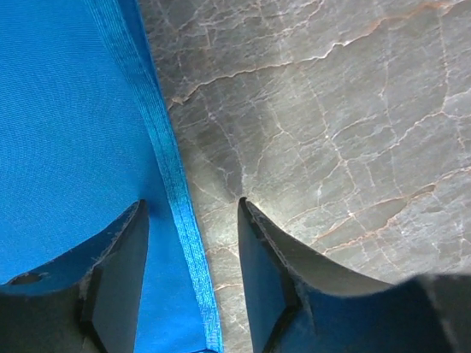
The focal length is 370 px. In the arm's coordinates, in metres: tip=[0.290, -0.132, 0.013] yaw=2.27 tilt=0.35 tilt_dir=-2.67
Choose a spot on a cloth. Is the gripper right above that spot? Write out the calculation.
Cloth: at (5, 139)
Spot straight below the gripper: (191, 202)
Gap right in the picture ≈ -0.068 m
Gap up in the picture ≈ 0.031 m
Picture right, in the arm's axes = (cos(yaw), sin(yaw)) = (cos(2.27), sin(2.27)) = (-0.644, 0.765)
Picture up, in the arm's axes = (-sin(yaw), cos(yaw)) = (-0.765, -0.644)
Move = gap right × picture right + gap up × picture up = -0.068 × (-0.644, 0.765) + 0.031 × (-0.765, -0.644) = (0.020, -0.072) m
Target = tip + move = (0.290, -0.132) + (0.020, -0.072) = (0.310, -0.204) m
Distance to move = √(0.020² + (-0.072)²) = 0.075 m
Lined up (within 0.02 m)? 0.075 ≥ 0.02, so no
